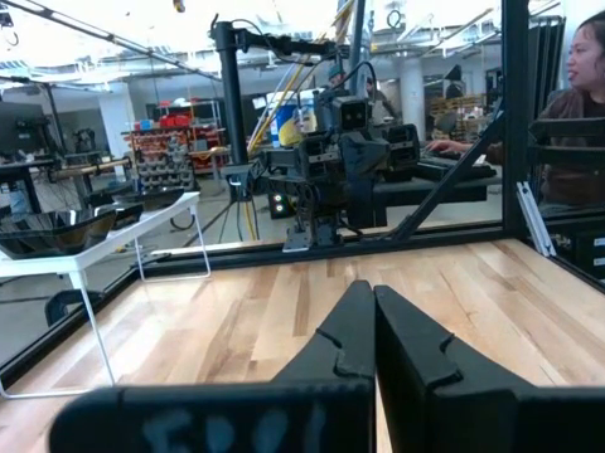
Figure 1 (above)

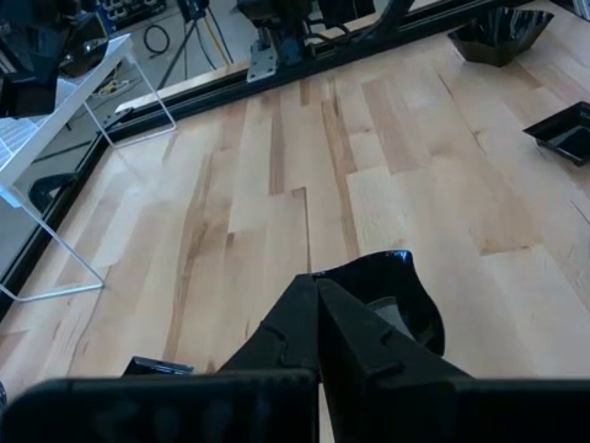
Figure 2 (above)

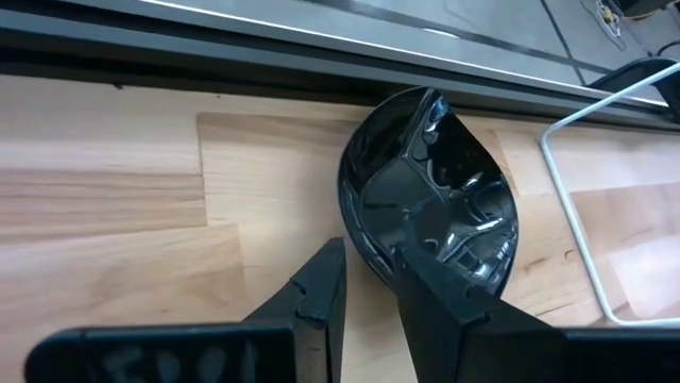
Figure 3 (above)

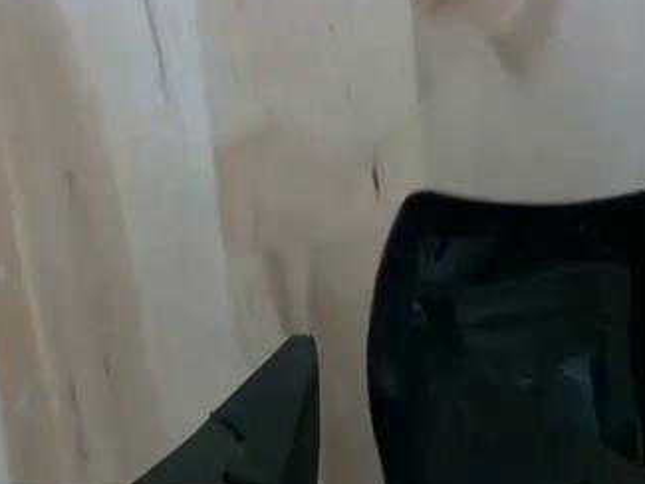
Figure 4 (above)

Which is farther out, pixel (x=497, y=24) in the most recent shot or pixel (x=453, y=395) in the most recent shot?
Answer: pixel (x=497, y=24) in the most recent shot
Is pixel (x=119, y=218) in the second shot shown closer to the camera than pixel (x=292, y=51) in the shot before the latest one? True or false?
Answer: false
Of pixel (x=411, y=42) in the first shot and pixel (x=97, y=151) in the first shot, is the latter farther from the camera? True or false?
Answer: true
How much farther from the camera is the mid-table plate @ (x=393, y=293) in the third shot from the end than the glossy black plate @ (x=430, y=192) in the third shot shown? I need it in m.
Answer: 0.16 meters
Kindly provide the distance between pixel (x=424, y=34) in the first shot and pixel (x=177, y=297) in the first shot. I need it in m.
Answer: around 3.81 meters
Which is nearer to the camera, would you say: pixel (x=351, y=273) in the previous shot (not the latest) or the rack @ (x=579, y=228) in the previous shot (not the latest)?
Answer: pixel (x=351, y=273) in the previous shot (not the latest)
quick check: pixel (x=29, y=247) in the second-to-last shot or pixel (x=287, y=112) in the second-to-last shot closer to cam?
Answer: pixel (x=29, y=247) in the second-to-last shot
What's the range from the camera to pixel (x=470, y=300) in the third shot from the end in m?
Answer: around 0.28 meters
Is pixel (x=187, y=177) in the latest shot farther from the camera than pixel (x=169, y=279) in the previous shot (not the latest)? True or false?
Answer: true
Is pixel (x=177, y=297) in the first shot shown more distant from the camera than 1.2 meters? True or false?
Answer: false
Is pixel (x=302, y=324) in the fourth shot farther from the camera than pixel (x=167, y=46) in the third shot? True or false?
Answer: true
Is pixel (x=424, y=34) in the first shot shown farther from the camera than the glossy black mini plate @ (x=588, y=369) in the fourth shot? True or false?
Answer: true
